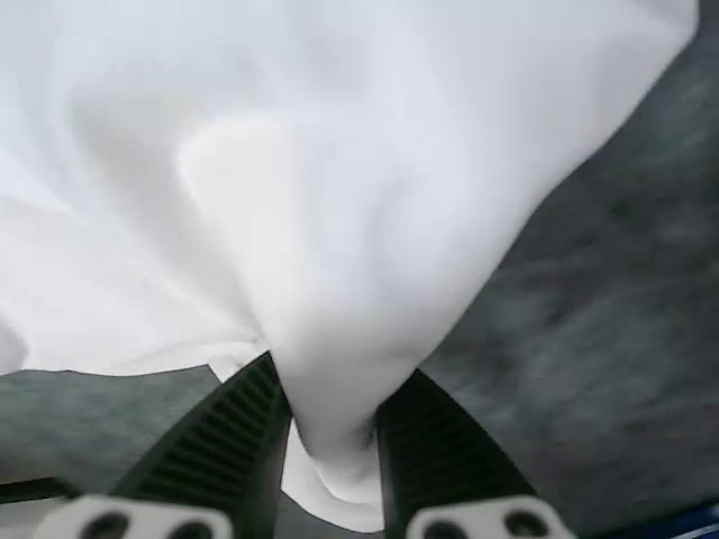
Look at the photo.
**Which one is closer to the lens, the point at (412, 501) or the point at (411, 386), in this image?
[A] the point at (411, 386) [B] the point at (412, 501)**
[B]

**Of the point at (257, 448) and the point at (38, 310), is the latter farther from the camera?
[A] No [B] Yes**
[B]

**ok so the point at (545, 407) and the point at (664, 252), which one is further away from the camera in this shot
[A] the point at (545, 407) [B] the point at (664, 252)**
[A]

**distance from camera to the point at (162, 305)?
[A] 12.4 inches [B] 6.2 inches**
[B]

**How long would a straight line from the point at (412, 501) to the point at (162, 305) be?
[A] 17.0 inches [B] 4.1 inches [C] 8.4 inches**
[B]

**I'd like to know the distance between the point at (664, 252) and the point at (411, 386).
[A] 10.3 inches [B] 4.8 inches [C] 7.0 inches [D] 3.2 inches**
[D]

